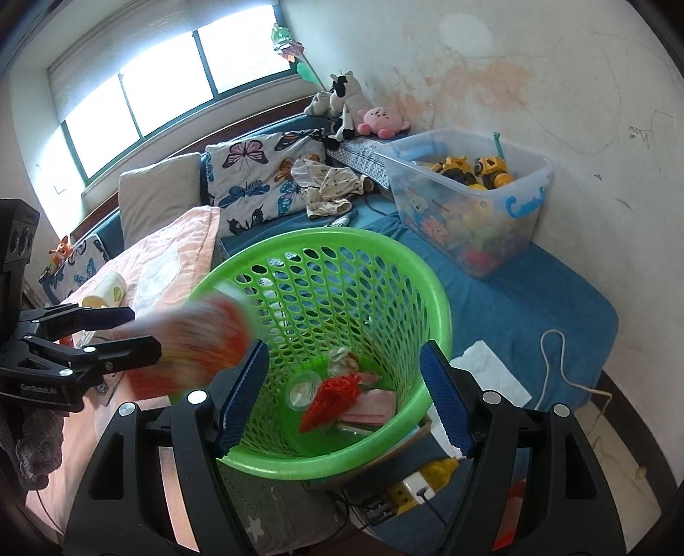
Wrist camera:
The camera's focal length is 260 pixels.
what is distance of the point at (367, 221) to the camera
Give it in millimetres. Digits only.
880
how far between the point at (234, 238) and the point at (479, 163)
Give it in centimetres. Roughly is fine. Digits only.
95
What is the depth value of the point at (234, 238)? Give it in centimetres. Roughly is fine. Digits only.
104
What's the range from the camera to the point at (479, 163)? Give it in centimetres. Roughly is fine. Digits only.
58
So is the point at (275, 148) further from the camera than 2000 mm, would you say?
No
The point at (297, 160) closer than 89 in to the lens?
Yes
